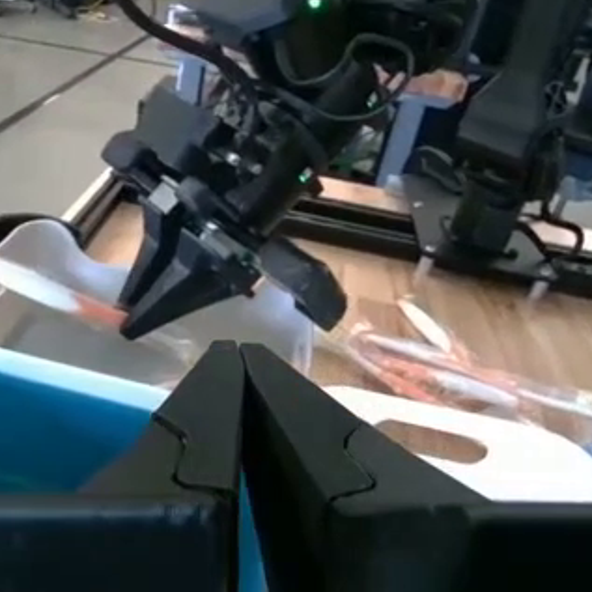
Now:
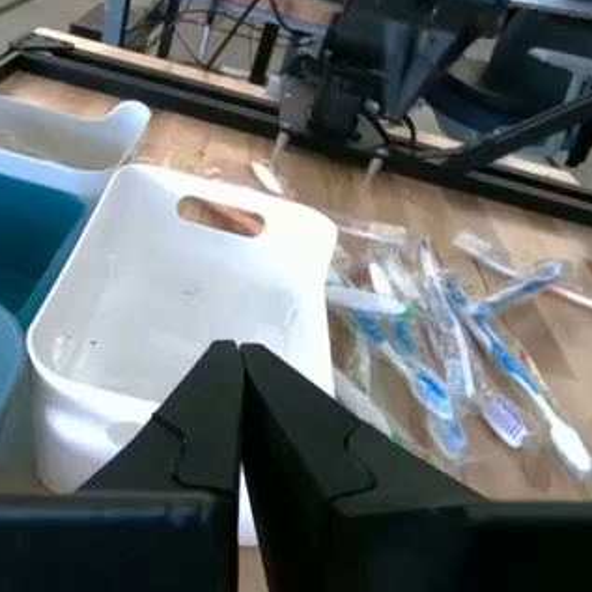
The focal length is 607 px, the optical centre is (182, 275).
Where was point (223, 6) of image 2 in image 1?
hidden
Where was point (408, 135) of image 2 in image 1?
[571, 243]
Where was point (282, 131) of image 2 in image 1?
[426, 256]
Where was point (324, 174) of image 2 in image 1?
[483, 306]
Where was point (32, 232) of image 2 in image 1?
hidden
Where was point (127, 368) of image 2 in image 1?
out of view
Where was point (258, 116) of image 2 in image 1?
[394, 237]
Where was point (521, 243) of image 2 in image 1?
out of view
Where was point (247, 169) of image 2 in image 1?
[395, 309]
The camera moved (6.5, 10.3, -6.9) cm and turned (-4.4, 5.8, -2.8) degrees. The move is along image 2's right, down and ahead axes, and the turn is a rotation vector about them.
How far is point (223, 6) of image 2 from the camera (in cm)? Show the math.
In image 1: hidden, so can't triangulate
Depth ≈ 155.2 cm
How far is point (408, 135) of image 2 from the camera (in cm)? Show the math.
In image 1: (571, 243)
Lens distortion: small
With the camera's turn undone = (571, 243) rotated by (4.4, -5.8, 2.8) degrees = (493, 216)
Parallax in x = 493 - 408 = 85 px
Pixels from centre = 493 - 182 = 311 px
Depth = (focal length * move right - pixels from centre * move ahead) / parallax = (607 * 6.5 - 311 * (-6.9)) / 85 = (3945.5 - (-2145.9)) / 85 = 6091.4 / 85 = 71.7 cm
